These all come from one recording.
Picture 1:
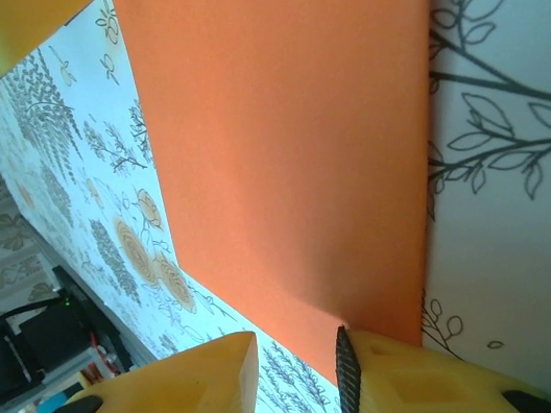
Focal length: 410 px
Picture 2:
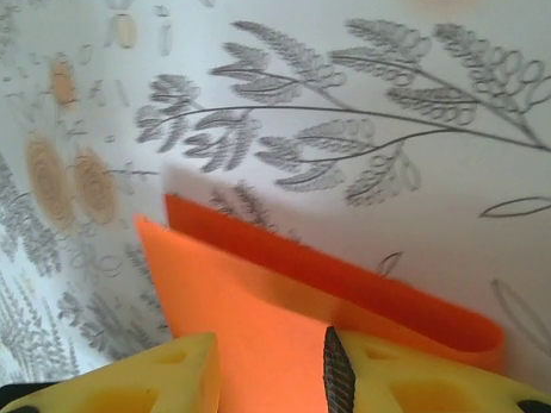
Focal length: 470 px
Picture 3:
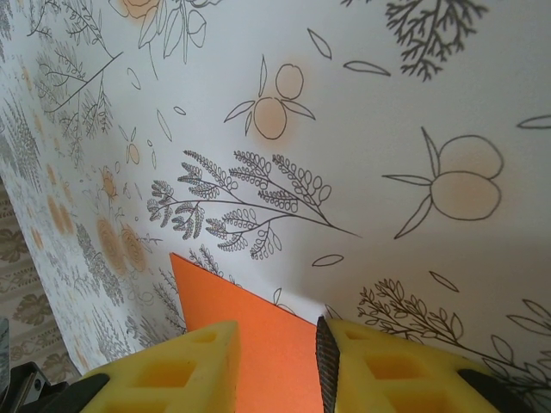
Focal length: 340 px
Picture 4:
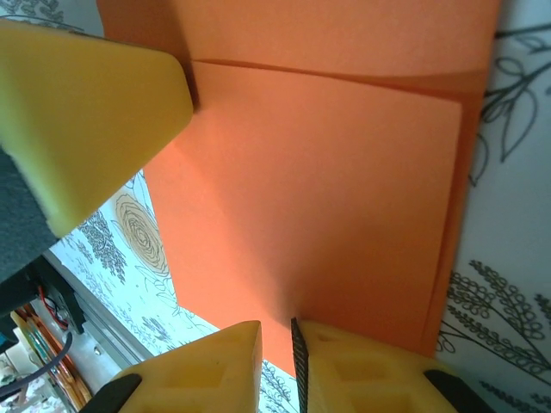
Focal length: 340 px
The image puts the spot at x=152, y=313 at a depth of 18cm.
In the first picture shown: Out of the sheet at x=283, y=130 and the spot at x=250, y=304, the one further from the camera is the spot at x=250, y=304.
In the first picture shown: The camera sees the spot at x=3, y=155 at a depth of 46cm.
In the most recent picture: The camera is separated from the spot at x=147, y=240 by 14cm.
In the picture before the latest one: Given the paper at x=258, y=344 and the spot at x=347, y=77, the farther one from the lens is the paper at x=258, y=344.
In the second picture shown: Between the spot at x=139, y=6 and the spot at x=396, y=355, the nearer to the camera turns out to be the spot at x=396, y=355.
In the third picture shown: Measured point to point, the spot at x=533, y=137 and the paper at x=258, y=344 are 10cm apart.
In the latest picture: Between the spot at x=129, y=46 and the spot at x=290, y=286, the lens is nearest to the spot at x=129, y=46.
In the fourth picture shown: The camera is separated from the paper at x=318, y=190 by 7cm.
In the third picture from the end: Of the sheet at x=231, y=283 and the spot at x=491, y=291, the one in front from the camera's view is the spot at x=491, y=291.
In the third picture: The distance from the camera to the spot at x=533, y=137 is 5cm.
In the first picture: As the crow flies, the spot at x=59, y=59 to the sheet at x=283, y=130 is 13cm.
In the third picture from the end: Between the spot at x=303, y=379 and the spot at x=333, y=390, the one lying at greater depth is the spot at x=303, y=379.
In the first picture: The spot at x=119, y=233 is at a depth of 22cm.
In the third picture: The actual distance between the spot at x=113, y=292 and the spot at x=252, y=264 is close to 19cm.
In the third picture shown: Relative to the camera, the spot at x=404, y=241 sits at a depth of 7cm.
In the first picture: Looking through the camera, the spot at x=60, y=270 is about 53cm away.
